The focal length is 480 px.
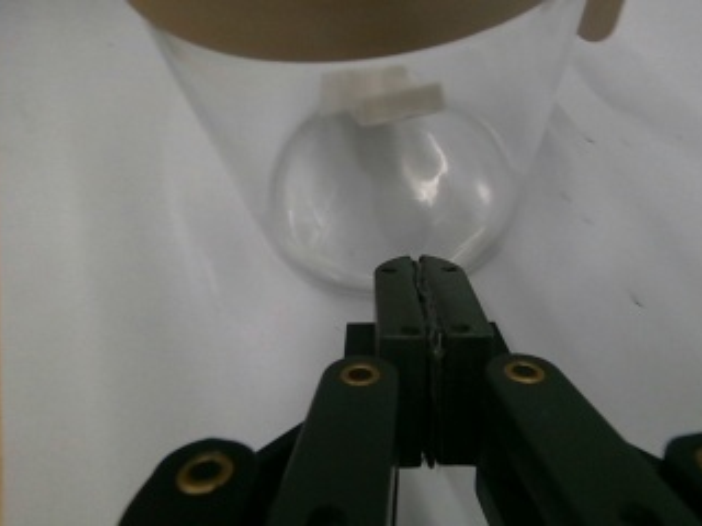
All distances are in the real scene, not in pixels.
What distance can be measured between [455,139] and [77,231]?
120 millimetres

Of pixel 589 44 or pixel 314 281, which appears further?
pixel 589 44

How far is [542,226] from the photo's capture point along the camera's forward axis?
130 mm

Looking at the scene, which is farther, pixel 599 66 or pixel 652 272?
pixel 599 66

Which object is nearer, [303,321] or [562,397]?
[562,397]

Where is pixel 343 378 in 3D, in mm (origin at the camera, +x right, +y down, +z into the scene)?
(-1, 17, 69)

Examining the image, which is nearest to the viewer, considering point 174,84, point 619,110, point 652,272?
point 652,272

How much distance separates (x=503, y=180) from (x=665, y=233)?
46mm

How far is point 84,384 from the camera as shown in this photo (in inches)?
4.99

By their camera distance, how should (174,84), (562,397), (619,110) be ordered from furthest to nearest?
(174,84), (619,110), (562,397)

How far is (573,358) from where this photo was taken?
11.3cm

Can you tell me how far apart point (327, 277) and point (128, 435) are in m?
0.063

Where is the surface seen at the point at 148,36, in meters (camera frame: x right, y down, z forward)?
(-0.080, -0.090, 0.192)

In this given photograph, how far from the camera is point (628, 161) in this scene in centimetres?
13.7

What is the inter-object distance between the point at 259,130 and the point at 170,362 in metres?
0.080

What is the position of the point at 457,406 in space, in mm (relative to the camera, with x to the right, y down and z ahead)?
(17, 22, 73)

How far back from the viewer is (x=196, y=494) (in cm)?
5.2

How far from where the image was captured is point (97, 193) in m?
0.157

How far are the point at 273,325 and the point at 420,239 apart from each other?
0.153 feet

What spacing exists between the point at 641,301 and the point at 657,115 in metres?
0.065

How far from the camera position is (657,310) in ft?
0.379

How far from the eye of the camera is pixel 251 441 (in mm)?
114

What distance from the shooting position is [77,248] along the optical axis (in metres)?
0.147
